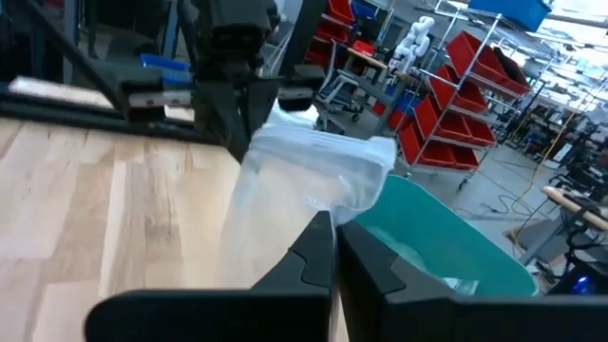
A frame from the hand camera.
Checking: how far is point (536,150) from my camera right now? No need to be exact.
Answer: Maybe 455cm.
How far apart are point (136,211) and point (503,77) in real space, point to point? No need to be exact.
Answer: roughly 340cm
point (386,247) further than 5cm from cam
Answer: Yes.
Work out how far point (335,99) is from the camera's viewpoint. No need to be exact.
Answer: About 375cm from the camera.
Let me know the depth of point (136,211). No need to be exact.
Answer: I'd say 43cm.
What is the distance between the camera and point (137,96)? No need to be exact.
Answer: Its depth is about 25cm.
